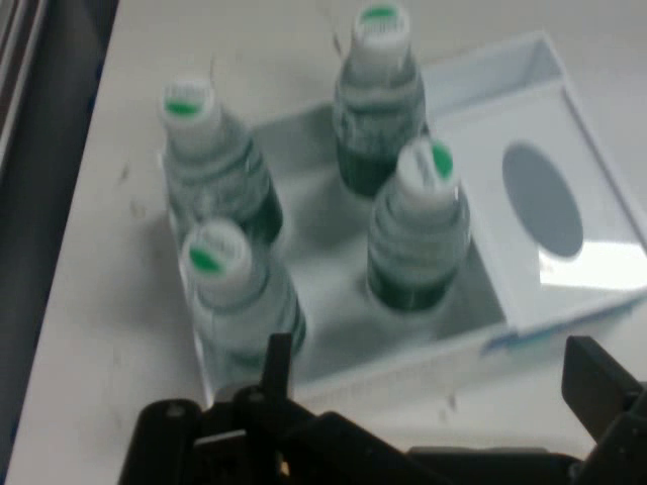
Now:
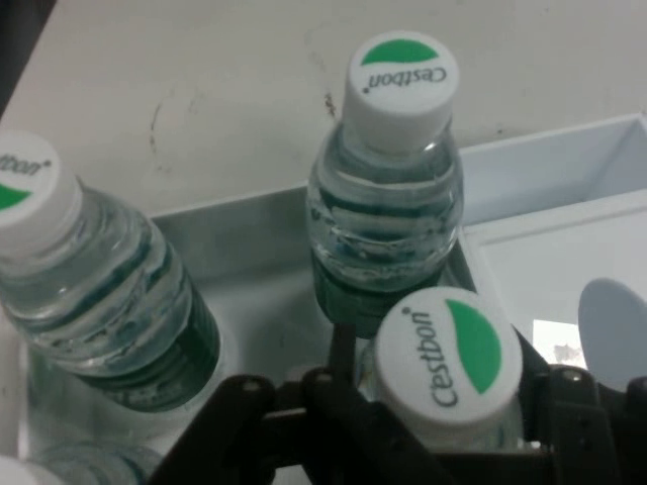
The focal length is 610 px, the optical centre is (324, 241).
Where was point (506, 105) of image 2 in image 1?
[465, 35]
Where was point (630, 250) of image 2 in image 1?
[536, 122]
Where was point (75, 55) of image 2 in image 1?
[145, 28]
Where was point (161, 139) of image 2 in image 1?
[219, 85]
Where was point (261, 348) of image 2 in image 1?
[308, 217]
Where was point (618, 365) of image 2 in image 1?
[527, 190]
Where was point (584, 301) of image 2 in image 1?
[507, 156]
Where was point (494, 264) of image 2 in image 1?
[452, 139]
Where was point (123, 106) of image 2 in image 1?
[188, 64]
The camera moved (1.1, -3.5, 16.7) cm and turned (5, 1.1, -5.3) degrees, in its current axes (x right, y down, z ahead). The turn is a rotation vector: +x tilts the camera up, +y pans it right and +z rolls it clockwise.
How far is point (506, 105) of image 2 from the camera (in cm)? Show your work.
Same point in image 1: (465, 35)
Lens distortion: small
Without the rotation = (465, 35) rotated by (-5, -1.1, 5.3) degrees = (465, 106)
Shift in x = 465 − 506 = -41 px
Pixels from centre = 465 − 324 = 141 px
Depth = (focal length × move right − pixels from centre × move ahead) ÷ shift = (610 × 1.1 − 141 × 16.7) ÷ (-41) = (671 − 2354.7) ÷ (-41) = -1683.7 ÷ (-41) = 41.1 cm
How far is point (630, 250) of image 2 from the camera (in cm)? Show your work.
Same point in image 1: (536, 122)
Lens distortion: small
Without the rotation = (536, 122) rotated by (-5, -1.1, 5.3) degrees = (528, 196)
Shift in x = 528 − 630 = -102 px
Pixels from centre = 528 − 324 = 204 px
Depth = (focal length × move right − pixels from centre × move ahead) ÷ shift = (610 × 1.1 − 204 × 16.7) ÷ (-102) = (671 − 3406.8) ÷ (-102) = -2735.8 ÷ (-102) = 26.8 cm
